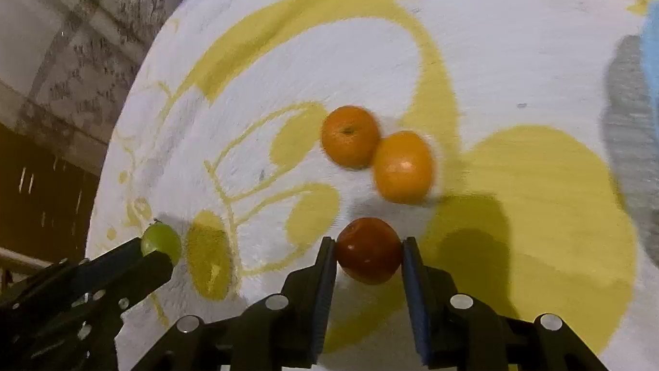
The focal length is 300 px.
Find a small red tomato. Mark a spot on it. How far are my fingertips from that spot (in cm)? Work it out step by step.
Where the fingertips would meet: at (367, 255), depth ~ 12.9 cm
Small red tomato: at (368, 249), depth ~ 11.7 cm
Forward = object depth - fingertip depth = 11.7 - 12.9 = -1.2 cm
Right of the fingertips ~ 0.0 cm
Down from the fingertips ~ -0.6 cm
Distance = sqrt(forward**2 + right**2 + down**2) = sqrt((-1.2)**2 + 0.0**2 + (-0.6)**2) = 1.3 cm
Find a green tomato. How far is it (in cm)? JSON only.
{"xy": [161, 237], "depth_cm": 14.1}
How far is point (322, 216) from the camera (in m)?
0.195
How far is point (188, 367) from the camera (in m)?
0.048
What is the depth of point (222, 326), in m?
0.068
